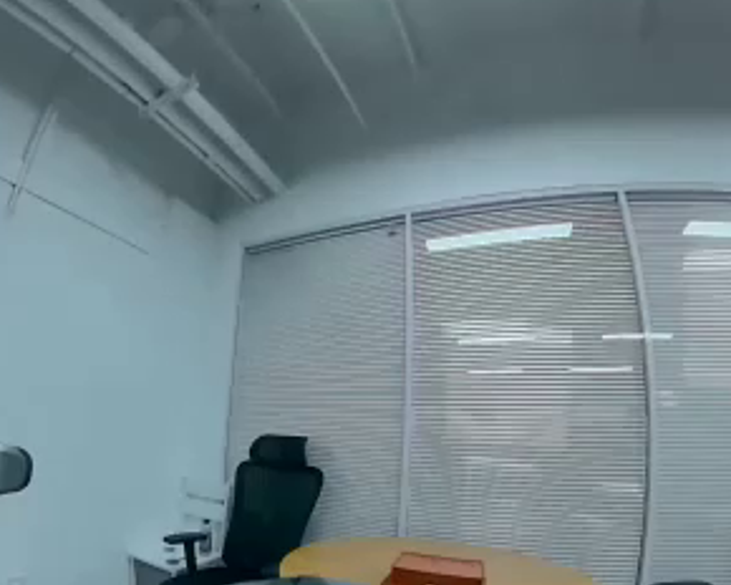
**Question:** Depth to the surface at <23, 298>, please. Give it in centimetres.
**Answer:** The camera is 134 cm from the surface at <23, 298>.

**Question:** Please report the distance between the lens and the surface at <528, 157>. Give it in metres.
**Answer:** Close to 2.13 m.

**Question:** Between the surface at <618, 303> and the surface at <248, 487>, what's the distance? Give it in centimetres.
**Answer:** About 204 cm apart.

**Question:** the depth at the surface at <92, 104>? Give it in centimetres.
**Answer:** About 184 cm from the camera.

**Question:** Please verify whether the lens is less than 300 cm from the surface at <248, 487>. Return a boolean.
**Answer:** True

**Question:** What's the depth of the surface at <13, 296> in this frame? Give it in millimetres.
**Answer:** Roughly 1299 mm.

